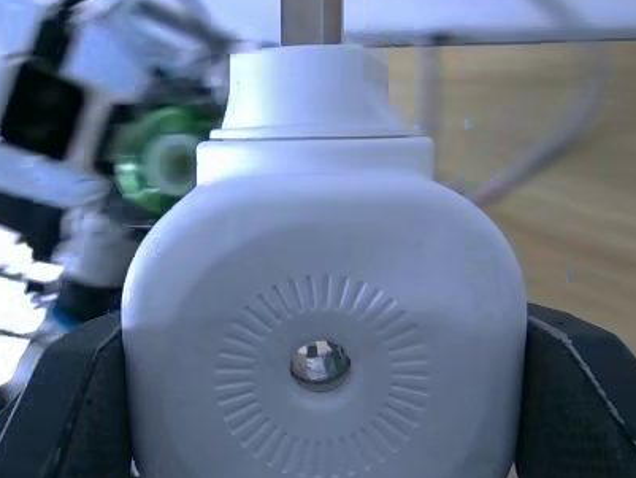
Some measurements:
The real-world distance between point 37,142 and point 405,421 is approximately 24 cm.
The depth of point 405,421 is 9 cm.
The 3D distance between point 582,423 and point 46,402 comes to 6 cm.
Point 62,434 appears at a camera distance of 6 cm.
Out of point 46,402 and point 37,142, closest to the camera is point 46,402.
As far as I can tell, point 582,423 is 7 cm from the camera.
